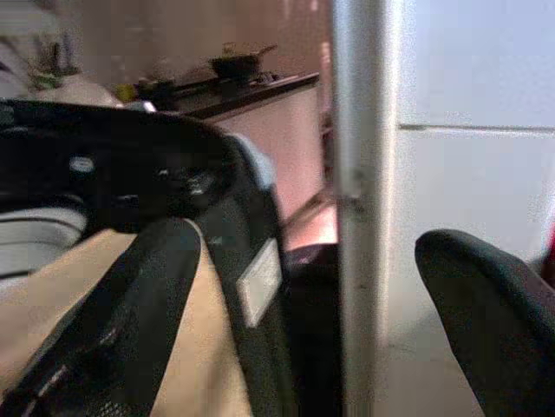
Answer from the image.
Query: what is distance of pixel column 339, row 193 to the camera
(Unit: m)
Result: 0.376m.
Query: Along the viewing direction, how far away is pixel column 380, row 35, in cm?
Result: 29.1cm.
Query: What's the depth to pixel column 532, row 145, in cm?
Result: 27.9cm.
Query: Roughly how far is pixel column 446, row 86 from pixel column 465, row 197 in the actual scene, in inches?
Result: 4.0in.
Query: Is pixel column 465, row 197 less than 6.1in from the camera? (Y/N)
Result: N.
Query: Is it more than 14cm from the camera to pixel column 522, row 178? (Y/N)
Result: Y.
